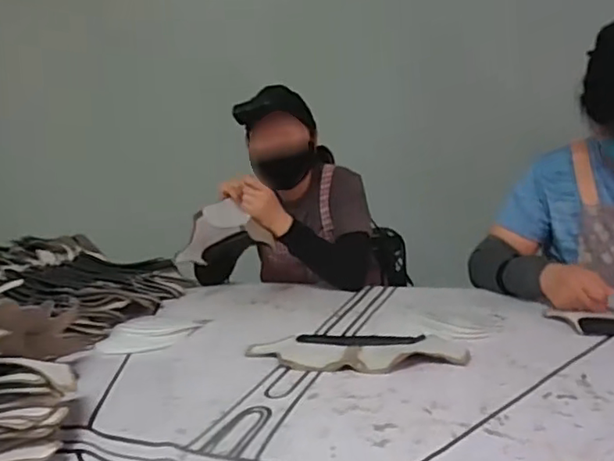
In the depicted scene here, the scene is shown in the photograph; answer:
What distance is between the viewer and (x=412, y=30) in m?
2.211

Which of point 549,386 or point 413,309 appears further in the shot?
point 413,309

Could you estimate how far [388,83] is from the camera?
2.380 m

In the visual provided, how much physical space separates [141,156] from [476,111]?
1508 mm

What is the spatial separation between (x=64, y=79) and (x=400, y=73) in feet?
4.657

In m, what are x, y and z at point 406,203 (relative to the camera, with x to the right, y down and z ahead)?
(0.418, -0.113, 2.517)

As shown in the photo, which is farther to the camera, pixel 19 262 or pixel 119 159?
pixel 119 159

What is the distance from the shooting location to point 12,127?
259.6 centimetres

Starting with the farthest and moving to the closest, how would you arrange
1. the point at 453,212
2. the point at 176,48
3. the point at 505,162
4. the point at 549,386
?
the point at 176,48 > the point at 453,212 > the point at 505,162 > the point at 549,386

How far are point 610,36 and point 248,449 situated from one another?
0.861 meters

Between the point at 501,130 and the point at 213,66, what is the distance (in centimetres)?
128.2

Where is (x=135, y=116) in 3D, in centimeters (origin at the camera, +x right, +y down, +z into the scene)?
(-77.2, -51.2, 269.9)

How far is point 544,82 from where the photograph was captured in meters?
1.925

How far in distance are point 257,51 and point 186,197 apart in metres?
0.776

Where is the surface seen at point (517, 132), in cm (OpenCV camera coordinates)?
(72.9, -34.0, 207.6)

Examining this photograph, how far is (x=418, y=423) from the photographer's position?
76.6 cm

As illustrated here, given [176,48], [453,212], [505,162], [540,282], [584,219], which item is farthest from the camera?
[176,48]

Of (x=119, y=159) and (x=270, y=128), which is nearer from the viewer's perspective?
(x=270, y=128)

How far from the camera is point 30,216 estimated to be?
2642 millimetres

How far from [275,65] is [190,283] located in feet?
4.448

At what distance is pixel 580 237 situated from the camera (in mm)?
1174

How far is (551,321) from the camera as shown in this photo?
101.3 centimetres

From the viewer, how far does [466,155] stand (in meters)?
2.272
